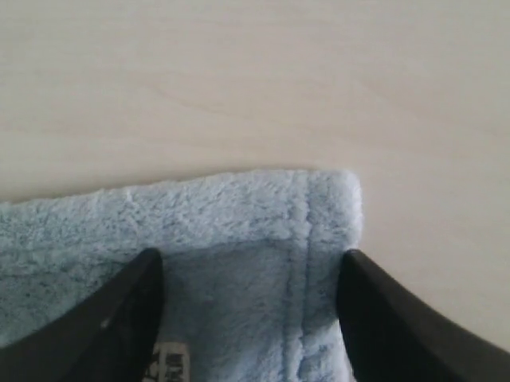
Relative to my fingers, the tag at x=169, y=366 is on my left.
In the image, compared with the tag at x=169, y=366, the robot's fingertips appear higher.
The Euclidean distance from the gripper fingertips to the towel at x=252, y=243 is 1.1 cm.
